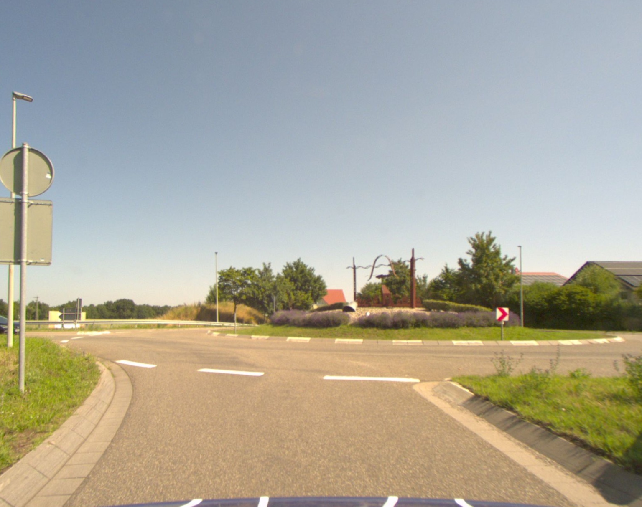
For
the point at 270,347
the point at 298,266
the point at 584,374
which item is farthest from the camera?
the point at 298,266

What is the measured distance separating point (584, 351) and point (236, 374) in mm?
11973

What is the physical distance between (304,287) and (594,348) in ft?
145

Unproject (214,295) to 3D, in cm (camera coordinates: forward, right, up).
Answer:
(6422, -1893, -713)

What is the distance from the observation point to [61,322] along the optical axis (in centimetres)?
2843

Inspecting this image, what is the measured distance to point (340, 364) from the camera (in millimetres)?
9710

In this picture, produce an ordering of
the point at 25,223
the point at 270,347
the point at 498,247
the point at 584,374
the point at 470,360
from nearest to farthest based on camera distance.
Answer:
the point at 25,223 < the point at 584,374 < the point at 470,360 < the point at 270,347 < the point at 498,247

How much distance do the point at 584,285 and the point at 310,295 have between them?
3022cm

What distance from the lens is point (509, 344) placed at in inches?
552

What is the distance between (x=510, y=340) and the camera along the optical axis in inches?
662

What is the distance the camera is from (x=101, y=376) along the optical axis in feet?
24.2

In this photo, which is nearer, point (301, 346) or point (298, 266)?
point (301, 346)

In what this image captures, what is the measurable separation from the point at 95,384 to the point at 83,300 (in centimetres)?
2084

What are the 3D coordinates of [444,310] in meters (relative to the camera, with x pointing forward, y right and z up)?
(21.37, 6.39, -3.13)

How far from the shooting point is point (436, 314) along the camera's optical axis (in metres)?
18.1

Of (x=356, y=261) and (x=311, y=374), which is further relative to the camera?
(x=356, y=261)

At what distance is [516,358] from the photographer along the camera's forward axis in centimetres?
1135

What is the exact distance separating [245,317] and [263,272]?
8.75 m

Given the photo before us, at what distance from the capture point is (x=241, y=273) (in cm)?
4638

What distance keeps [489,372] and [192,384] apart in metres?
6.47

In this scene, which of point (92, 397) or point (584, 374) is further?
point (584, 374)

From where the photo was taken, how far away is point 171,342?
15.8 metres

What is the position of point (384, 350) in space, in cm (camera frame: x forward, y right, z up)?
(1294, 206, -328)
